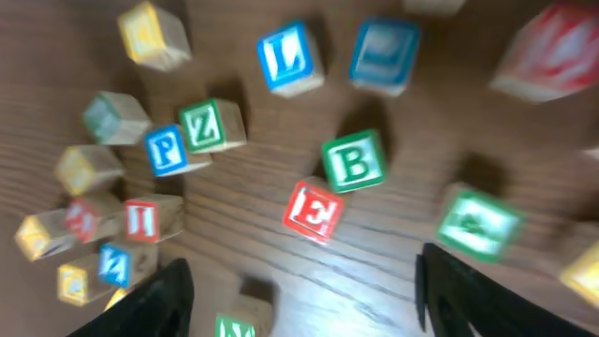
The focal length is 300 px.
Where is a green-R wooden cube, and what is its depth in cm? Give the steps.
Location: (352, 153)
Opposite edges: (325, 169), (382, 154)
Size in pixels = sqrt((382 - 325)^2 + (169 - 154)^2) = 59 px
Actual size: about 3.3 cm
Depth = focal length * actual size / size in pixels = 300 * 3.3 / 59 = 16.8 cm
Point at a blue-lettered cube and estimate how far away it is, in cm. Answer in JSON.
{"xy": [127, 257], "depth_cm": 23.0}
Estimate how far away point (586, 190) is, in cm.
16.0
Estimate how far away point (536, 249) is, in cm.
17.0
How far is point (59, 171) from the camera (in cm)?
24.8
